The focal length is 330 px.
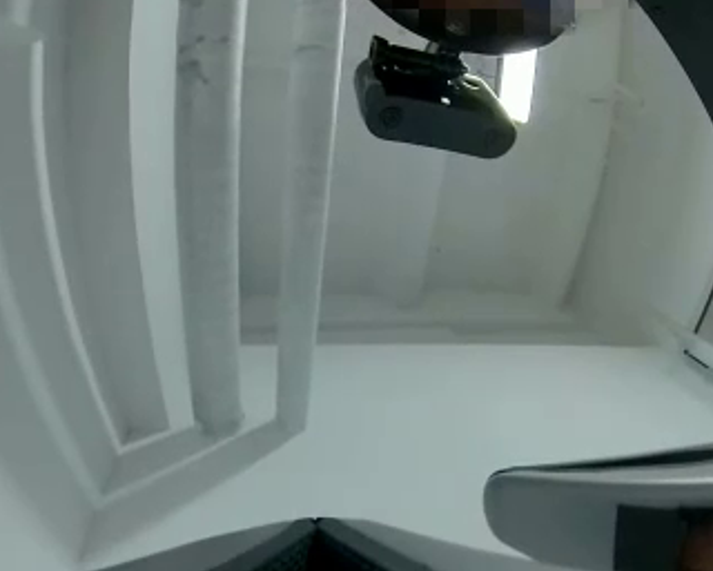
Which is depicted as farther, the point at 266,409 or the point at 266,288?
the point at 266,288

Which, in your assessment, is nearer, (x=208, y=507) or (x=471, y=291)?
(x=208, y=507)

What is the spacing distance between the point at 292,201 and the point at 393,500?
708mm

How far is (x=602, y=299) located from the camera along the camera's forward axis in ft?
8.57

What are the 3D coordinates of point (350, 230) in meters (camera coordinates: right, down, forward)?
(-0.032, -0.336, 2.102)

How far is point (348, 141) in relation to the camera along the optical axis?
1.91 meters

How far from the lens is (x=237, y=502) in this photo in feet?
2.04

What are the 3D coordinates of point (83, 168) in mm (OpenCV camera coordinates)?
(-528, -261, 557)

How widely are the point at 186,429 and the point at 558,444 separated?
1167 mm

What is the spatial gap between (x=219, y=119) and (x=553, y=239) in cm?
283.9

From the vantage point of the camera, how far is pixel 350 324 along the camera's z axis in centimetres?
191.0

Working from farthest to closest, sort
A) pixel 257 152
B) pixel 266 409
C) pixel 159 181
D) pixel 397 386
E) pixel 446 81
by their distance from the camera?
pixel 257 152, pixel 397 386, pixel 266 409, pixel 159 181, pixel 446 81

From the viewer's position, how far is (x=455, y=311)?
230.0cm

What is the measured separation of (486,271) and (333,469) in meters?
2.27

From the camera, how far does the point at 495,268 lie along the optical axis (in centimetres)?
267.8

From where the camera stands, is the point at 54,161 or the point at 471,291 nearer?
the point at 54,161

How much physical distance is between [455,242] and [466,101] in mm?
2428

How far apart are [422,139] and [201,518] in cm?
77.9

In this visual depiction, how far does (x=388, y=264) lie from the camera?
2240 mm

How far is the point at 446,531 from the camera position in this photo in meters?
0.61

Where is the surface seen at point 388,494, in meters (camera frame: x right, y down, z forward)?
(0.086, 0.493, 0.706)

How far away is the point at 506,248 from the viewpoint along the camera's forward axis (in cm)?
263.6

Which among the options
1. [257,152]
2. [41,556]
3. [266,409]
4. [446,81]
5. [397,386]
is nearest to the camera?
[446,81]
